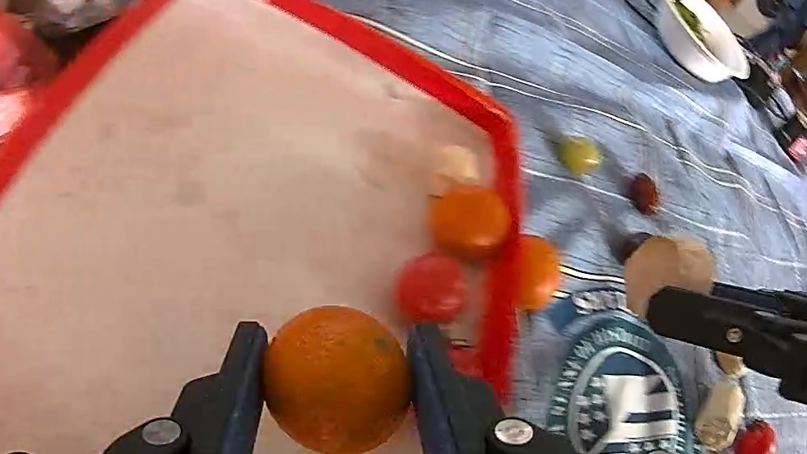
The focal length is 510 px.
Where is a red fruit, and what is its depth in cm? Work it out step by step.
Pixel: (432, 284)
Endpoints: (396, 287), (466, 287)
Apparent size = 466 - 396 = 70 px
Actual size ~ 2.8 cm
Distance from the camera = focal length * actual size / apparent size = 510 * 2.8 / 70 = 20.4 cm
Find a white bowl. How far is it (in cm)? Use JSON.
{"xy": [711, 57], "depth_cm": 43.1}
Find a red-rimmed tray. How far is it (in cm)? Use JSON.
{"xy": [171, 198], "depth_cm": 19.7}
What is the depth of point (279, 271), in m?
0.20
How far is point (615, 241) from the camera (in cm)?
28.3
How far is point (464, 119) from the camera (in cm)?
28.8
